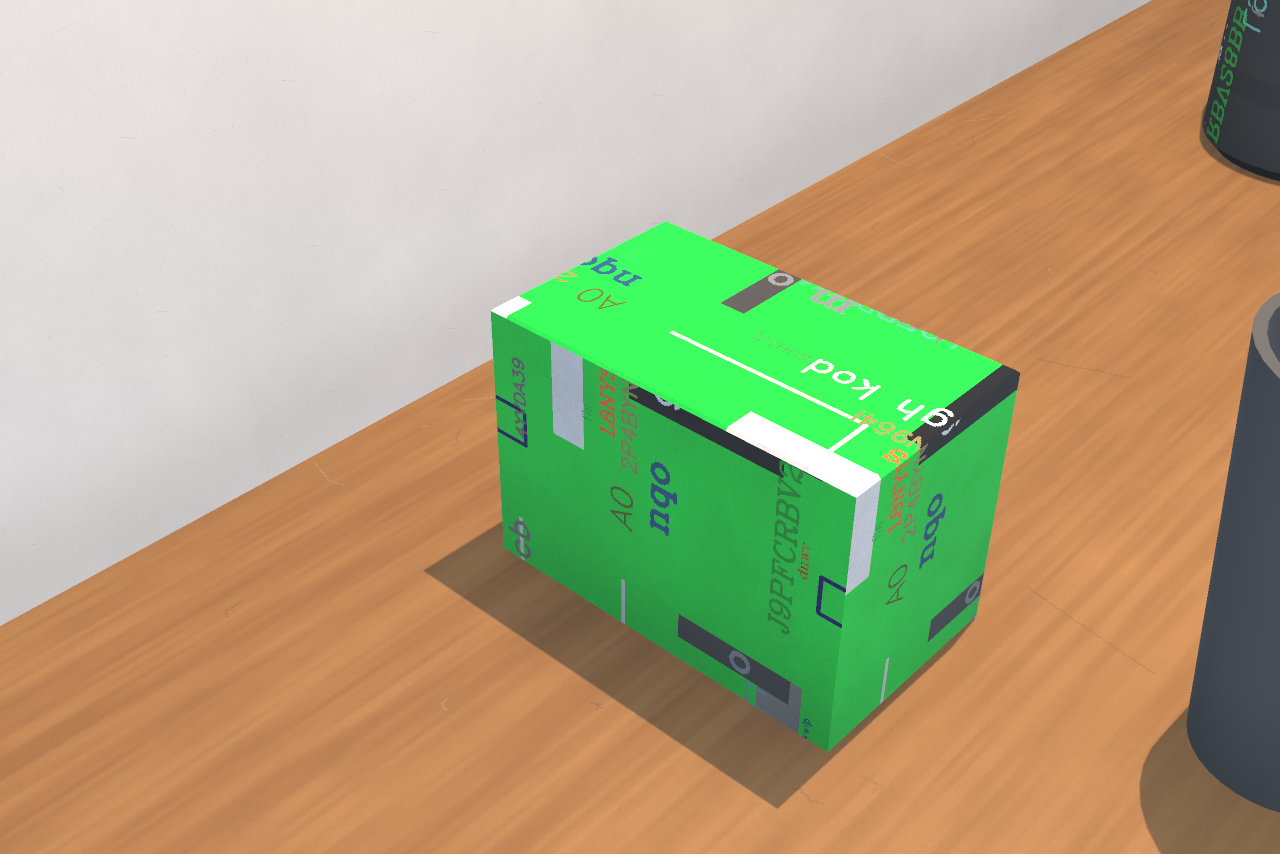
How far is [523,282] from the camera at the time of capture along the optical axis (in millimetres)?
566

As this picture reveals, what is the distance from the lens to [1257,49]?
0.615m

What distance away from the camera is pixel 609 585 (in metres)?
0.406

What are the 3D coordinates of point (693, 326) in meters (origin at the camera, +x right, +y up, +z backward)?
(0.013, 0.025, -0.382)

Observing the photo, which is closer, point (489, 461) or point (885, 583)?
point (885, 583)

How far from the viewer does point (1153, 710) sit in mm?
385

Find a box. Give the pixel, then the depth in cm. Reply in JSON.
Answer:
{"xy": [750, 470], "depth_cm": 34.7}

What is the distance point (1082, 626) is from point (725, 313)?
0.130 metres

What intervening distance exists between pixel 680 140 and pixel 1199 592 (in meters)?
0.279

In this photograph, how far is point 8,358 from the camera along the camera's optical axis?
16.31 inches

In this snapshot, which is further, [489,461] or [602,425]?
[489,461]

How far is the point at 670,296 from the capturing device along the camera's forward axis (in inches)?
15.54

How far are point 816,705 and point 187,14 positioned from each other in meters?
0.249

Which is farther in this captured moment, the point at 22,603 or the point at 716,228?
the point at 716,228

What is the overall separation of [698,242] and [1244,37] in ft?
1.068

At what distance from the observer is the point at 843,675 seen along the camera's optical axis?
0.360 metres

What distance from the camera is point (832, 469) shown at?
0.334 metres

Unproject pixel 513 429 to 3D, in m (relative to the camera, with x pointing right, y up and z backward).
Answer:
(-0.034, -0.001, -0.406)
